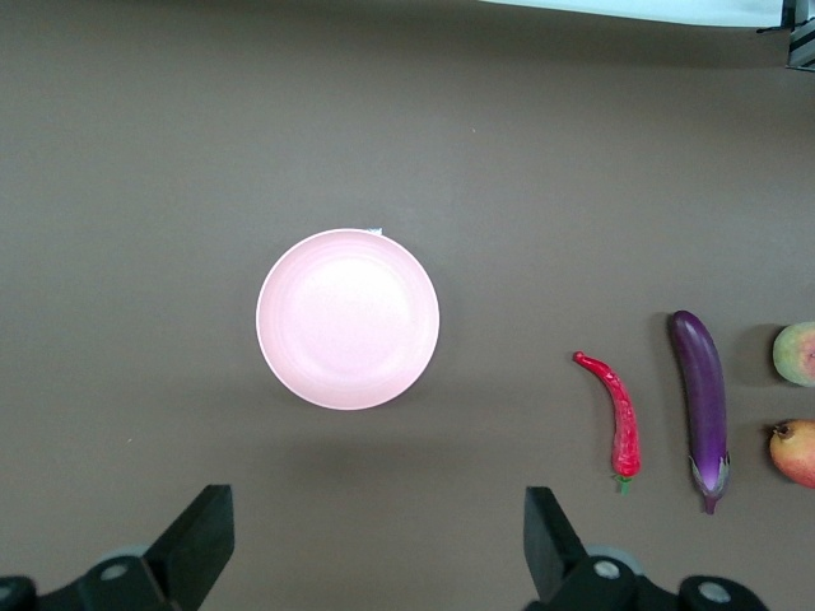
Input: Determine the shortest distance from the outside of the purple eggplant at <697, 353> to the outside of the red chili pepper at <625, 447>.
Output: 6.2 cm
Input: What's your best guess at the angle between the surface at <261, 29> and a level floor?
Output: 0 deg
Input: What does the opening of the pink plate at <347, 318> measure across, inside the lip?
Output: 18.5 cm
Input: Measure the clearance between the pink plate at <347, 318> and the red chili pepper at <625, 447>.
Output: 16.6 cm
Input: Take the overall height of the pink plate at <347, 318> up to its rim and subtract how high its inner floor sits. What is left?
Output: 1.7 cm
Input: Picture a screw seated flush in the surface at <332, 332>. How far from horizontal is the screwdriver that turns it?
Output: 88 deg
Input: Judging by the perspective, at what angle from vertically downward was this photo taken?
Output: 4 deg
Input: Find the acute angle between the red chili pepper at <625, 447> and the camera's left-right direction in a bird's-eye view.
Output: 70 deg
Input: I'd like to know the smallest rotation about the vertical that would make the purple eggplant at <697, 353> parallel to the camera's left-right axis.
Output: 79 deg
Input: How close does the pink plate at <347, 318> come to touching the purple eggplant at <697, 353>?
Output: 27.5 cm
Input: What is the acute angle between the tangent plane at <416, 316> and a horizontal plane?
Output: 27 deg
